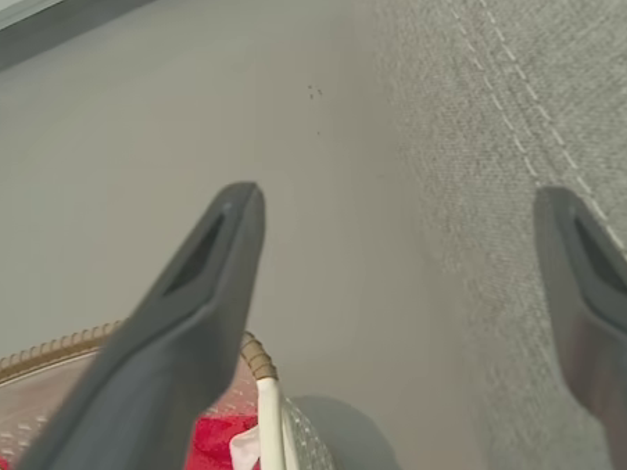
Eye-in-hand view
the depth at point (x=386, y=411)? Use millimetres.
465 millimetres
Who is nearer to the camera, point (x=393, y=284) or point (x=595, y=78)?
point (x=595, y=78)
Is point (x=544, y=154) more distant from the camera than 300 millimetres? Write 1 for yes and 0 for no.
0
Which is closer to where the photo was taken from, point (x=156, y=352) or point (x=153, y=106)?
point (x=156, y=352)
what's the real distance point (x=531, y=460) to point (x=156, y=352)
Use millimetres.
99 millimetres
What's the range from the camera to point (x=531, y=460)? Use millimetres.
148 millimetres
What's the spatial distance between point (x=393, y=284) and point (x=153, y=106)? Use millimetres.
351 millimetres
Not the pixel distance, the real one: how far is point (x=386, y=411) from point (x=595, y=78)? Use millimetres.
366 millimetres
